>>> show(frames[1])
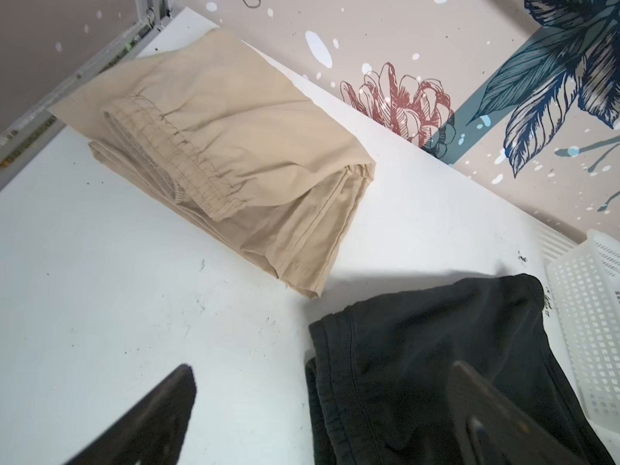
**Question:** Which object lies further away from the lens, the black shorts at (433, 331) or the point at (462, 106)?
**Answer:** point at (462, 106)

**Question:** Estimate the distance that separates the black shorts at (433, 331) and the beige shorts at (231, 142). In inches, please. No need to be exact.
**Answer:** 13

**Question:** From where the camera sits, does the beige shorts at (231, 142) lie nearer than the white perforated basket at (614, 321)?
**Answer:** Yes.

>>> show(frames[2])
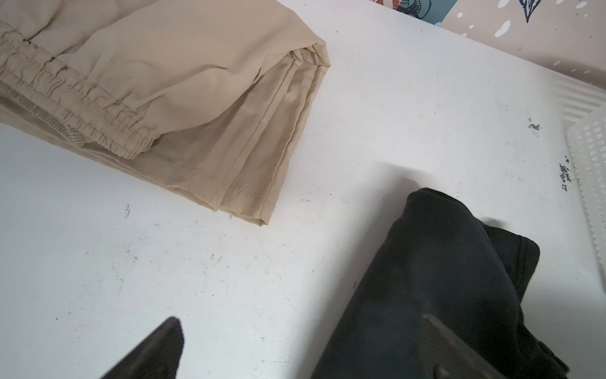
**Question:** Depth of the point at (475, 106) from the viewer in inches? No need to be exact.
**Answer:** 16

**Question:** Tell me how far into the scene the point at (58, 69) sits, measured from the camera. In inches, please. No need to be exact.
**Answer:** 9

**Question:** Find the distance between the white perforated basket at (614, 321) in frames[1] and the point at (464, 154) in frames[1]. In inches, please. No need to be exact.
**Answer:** 15

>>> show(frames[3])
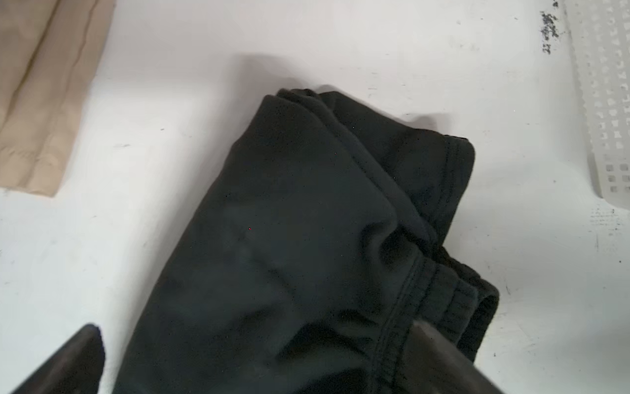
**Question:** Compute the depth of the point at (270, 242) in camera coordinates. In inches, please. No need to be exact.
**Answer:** 9

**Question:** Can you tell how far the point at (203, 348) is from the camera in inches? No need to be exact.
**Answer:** 9

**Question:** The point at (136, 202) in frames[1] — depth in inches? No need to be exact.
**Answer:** 12

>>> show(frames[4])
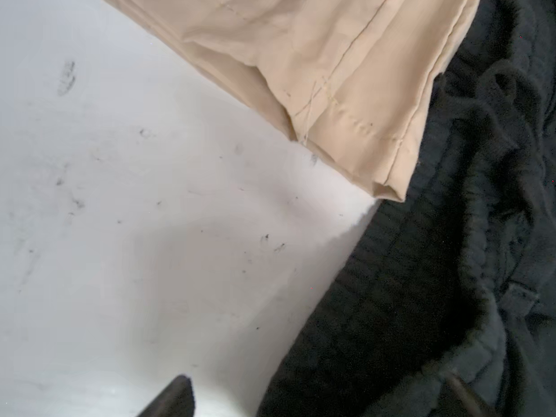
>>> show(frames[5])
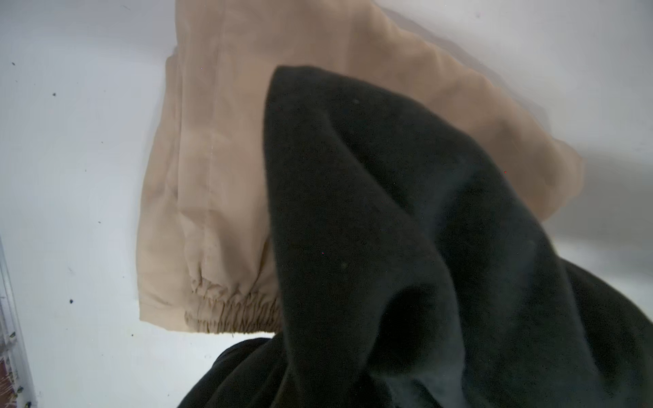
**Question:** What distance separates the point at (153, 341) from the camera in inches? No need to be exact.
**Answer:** 9

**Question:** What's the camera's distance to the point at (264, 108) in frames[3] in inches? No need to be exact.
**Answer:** 9

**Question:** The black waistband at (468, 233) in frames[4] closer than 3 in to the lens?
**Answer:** No.

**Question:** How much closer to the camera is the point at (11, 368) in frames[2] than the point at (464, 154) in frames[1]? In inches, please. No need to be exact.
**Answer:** 14

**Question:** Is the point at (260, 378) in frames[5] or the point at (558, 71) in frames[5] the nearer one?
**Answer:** point at (260, 378) in frames[5]

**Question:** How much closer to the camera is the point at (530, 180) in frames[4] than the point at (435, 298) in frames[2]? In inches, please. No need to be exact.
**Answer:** 4

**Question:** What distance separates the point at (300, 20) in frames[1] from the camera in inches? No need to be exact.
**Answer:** 17

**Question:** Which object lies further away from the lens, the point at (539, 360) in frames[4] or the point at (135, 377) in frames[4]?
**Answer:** point at (539, 360) in frames[4]

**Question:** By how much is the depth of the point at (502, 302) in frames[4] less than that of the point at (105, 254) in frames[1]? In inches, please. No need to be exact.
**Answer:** 5

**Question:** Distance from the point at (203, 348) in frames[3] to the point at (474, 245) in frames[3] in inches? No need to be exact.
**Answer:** 11

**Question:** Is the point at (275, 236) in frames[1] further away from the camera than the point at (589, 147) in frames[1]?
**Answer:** No.

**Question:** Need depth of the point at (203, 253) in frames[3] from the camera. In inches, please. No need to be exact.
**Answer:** 9

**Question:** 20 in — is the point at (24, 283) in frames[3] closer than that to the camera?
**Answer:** Yes.

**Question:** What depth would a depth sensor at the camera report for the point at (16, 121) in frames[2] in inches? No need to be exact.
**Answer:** 9

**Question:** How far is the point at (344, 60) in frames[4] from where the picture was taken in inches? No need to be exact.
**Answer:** 5

